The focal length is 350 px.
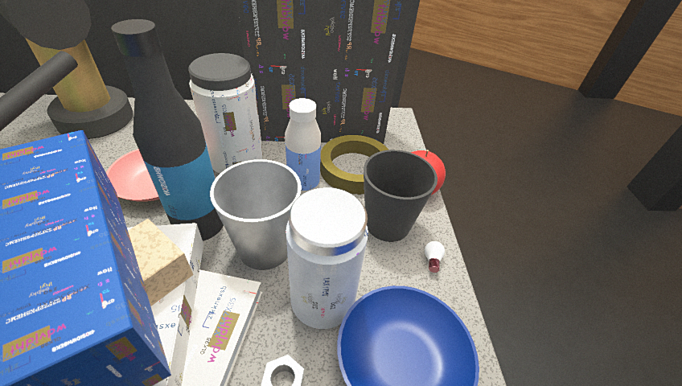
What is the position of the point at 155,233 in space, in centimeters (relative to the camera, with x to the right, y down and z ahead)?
(-16.0, 3.5, 30.4)

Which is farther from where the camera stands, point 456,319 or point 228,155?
point 228,155

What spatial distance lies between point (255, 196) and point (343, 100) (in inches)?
8.03

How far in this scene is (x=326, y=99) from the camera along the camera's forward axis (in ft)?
1.658

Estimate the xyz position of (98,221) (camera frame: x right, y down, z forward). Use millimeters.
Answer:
(-151, 18, 219)

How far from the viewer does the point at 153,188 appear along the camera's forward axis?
460 mm

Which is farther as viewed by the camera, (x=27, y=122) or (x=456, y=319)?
(x=27, y=122)

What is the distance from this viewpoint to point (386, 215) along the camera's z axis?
0.386 metres

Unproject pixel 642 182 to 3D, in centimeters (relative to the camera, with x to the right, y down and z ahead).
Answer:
(147.4, -4.9, 171.5)

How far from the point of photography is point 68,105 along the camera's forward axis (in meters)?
0.509

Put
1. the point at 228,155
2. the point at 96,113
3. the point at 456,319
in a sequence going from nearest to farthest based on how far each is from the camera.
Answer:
the point at 456,319
the point at 228,155
the point at 96,113

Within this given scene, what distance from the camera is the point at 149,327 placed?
0.713ft

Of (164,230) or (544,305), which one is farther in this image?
(544,305)

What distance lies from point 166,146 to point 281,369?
22.3 centimetres

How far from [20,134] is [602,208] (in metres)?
2.086

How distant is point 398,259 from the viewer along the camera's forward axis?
412 millimetres

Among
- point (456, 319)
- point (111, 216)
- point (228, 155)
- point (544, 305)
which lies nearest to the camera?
point (111, 216)

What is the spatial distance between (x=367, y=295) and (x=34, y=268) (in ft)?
0.836

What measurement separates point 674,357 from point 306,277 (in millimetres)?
1546

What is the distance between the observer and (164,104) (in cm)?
29.9

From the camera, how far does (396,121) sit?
61.9 cm

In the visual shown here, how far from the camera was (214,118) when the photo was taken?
1.375 feet

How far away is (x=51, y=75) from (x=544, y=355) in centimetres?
142.5
